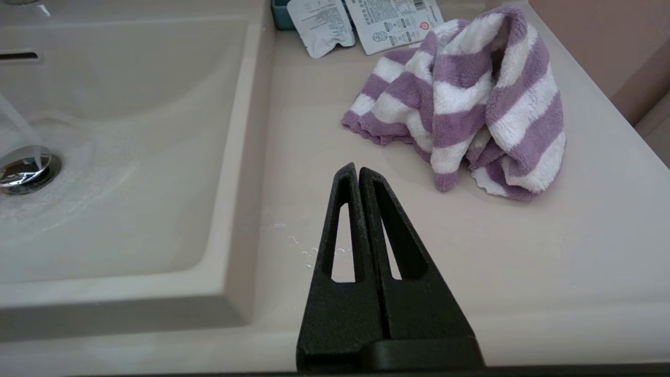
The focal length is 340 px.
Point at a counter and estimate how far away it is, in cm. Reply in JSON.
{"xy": [523, 245], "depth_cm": 26.6}
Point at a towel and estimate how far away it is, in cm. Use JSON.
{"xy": [471, 99], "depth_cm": 26.2}
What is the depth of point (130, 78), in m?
0.415
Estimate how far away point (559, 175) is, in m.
0.304
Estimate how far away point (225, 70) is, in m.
0.402
